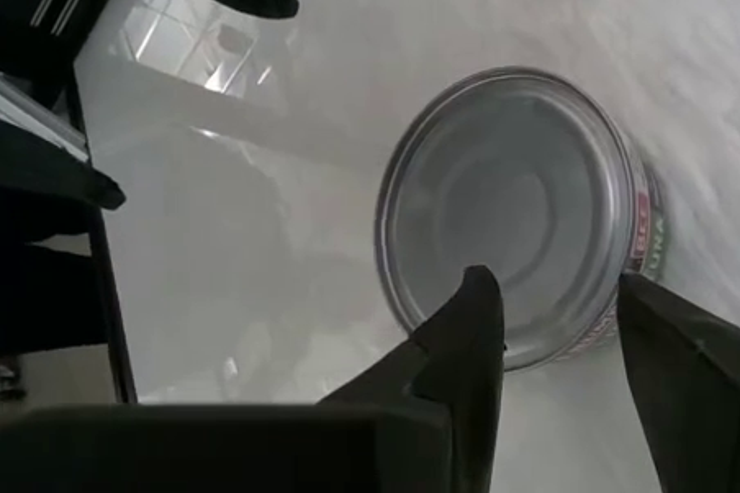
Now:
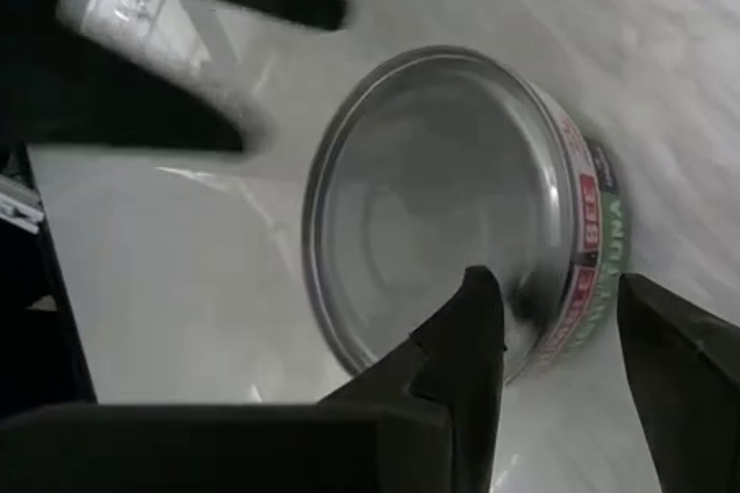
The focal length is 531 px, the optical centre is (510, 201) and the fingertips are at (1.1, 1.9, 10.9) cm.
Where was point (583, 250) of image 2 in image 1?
[633, 257]
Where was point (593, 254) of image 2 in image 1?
[639, 261]
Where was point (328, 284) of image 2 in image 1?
[394, 259]
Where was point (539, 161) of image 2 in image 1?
[606, 179]
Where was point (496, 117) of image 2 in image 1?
[569, 136]
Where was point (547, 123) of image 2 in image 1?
[619, 147]
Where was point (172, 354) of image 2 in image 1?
[225, 310]
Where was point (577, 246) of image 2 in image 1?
[629, 253]
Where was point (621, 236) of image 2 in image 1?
[660, 249]
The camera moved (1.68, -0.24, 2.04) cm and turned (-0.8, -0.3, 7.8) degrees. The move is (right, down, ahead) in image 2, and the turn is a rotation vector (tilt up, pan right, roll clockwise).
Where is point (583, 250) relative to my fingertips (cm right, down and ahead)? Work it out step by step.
In image 1: (633, 257)
Lens distortion: small
Corrected for the turn = (633, 257) rotated by (0.8, 0.3, -7.8) degrees = (642, 232)
Parallax in x = 642 - 583 = 59 px
Pixels from centre = 642 - 510 = 132 px
Depth = (focal length × move right - pixels from centre × move ahead) / parallax = (531 × 1.68 - 132 × 2.04) / 59 = (892.08 - 269.28) / 59 = 622.8 / 59 = 10.6 cm
Right of the camera = (x - centre x) × depth / focal length = (583 - 510) × 10.6 / 531 = 1.5 cm
Down from the camera = (y - centre y) × depth / focal length = (250 - 201) × 10.6 / 531 = 1.0 cm
Offset = (right, down, depth) - fingertips = (1.5, 1.0, 10.6) - (1.1, 1.9, 10.9) = (0.4, -0.9, -0.3) cm
If I closed now, would that point be between the fingertips? yes
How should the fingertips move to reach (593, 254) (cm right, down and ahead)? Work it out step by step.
In image 1: (639, 261)
Lens distortion: small
Corrected for the turn = (639, 261) rotated by (0.8, 0.3, -7.8) degrees = (648, 235)
Parallax in x = 648 - 593 = 55 px
Pixels from centre = 648 - 510 = 138 px
Depth = (focal length × move right - pixels from centre × move ahead) / parallax = (531 × 1.68 - 138 × 2.04) / 55 = (892.08 - 281.52) / 55 = 610.56 / 55 = 11.1 cm
Right of the camera = (x - centre x) × depth / focal length = (593 - 510) × 11.1 / 531 = 1.7 cm
Down from the camera = (y - centre y) × depth / focal length = (254 - 201) × 11.1 / 531 = 1.1 cm
Offset = (right, down, depth) - fingertips = (1.7, 1.1, 11.1) - (1.1, 1.9, 10.9) = (0.6, -0.8, 0.2) cm
If I closed now, would that point be between the fingertips? yes
